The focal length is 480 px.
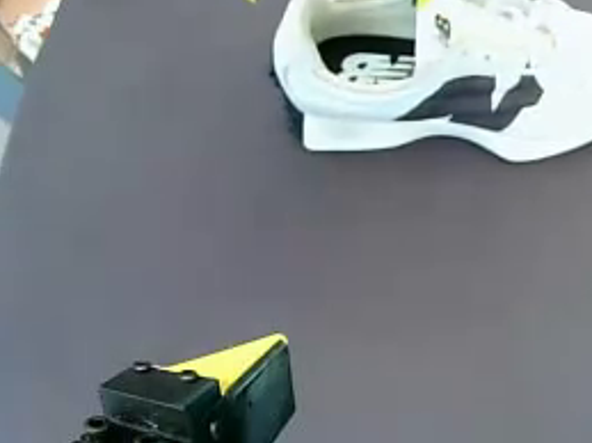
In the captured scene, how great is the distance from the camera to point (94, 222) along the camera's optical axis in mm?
397

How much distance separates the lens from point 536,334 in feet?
1.006

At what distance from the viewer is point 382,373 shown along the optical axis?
32.6cm

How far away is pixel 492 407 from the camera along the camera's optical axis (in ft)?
0.998

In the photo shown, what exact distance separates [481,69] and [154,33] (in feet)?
1.022

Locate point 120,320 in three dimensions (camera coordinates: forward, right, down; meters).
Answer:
(0.375, -0.150, 0.081)

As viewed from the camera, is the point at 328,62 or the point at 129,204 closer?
the point at 328,62

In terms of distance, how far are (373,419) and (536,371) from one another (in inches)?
4.78

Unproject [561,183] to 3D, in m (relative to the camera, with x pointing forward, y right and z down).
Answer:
(0.322, 0.198, -0.027)

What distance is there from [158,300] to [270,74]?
0.662 ft

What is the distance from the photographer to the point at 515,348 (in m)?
0.309

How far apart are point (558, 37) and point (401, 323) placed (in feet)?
0.741

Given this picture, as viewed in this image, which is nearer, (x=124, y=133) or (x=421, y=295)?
(x=421, y=295)

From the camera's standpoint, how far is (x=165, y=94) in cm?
40.6

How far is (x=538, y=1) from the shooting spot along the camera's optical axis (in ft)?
0.891

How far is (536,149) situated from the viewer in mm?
315

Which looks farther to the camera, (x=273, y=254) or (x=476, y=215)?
(x=273, y=254)

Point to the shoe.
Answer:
[469,78]
